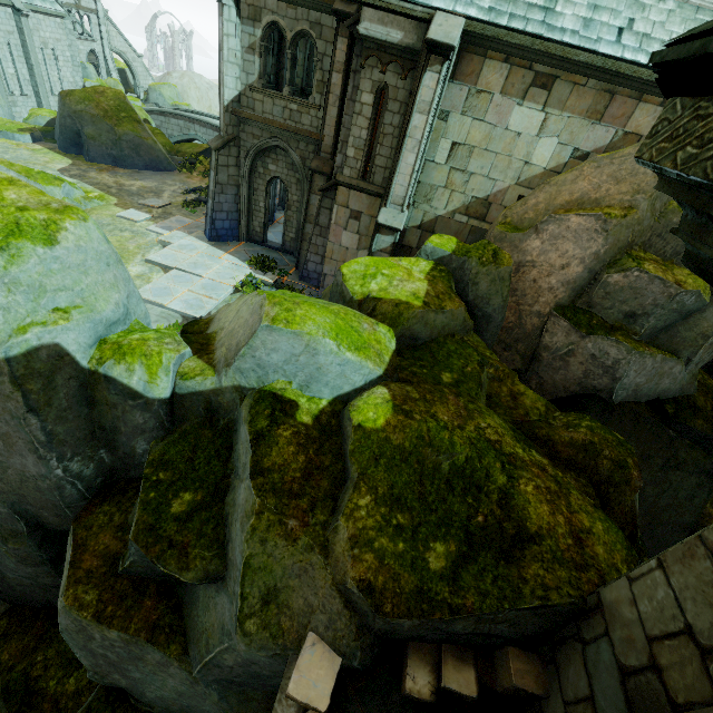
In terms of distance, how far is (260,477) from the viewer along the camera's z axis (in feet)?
12.8

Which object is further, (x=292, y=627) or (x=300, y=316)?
(x=300, y=316)

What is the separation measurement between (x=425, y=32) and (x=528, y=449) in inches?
397

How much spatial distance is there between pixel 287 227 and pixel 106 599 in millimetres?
13923

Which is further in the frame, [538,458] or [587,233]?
[587,233]

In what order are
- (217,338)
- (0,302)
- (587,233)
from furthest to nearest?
(587,233), (217,338), (0,302)

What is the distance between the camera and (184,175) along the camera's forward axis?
2220 centimetres

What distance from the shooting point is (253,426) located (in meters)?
4.38

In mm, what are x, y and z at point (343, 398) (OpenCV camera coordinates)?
(-182, 592, 5051)

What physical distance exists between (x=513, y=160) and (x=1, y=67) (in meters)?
35.7

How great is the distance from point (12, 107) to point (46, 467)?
36.0 meters

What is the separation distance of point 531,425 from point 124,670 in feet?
20.6

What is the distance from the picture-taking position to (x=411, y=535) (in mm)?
3664

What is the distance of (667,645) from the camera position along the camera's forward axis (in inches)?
94.6

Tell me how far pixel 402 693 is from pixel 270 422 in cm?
297

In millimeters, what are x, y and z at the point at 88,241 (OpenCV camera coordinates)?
(-3414, -1469, 4543)

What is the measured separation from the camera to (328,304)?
559cm

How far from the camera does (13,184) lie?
168 inches

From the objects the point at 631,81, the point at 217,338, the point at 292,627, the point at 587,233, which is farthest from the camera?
the point at 631,81

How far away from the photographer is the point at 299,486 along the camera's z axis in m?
3.88

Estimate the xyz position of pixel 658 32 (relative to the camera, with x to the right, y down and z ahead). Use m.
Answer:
(6.97, -7.46, 8.22)

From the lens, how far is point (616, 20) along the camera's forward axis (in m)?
8.27

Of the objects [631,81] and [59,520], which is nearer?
[59,520]
